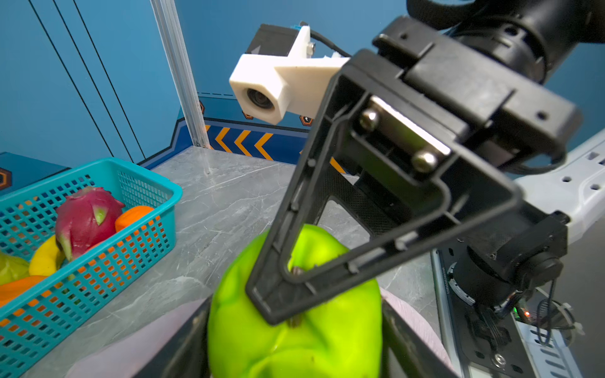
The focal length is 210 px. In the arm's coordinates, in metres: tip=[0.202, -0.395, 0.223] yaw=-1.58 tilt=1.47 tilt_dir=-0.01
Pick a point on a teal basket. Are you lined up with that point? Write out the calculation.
Teal basket: pixel (45, 314)
Going straight down, the gripper lands at: (293, 307)
Error right in the picture ~ -0.285 m
Error up in the picture ~ 0.079 m, ignoring height (the point only appears below the landing spot because of the viewpoint)
Picture right, in the arm's axes = (cos(yaw), sin(yaw)) = (cos(-1.58), sin(-1.58)) = (-0.009, -1.000)
Picture up, in the arm's axes = (-sin(yaw), cos(yaw)) = (1.000, -0.009)
Move = error right * picture right + error up * picture up = -0.285 * (-0.009, -1.000) + 0.079 * (1.000, -0.009) = (0.082, 0.284) m
Goal = tip + move = (0.202, -0.395) + (0.082, 0.284) = (0.284, -0.111) m
Length of the move = sqrt(0.082**2 + 0.284**2) = 0.296 m
Lined up (within 0.02 m)? 0.296 >= 0.02, so no
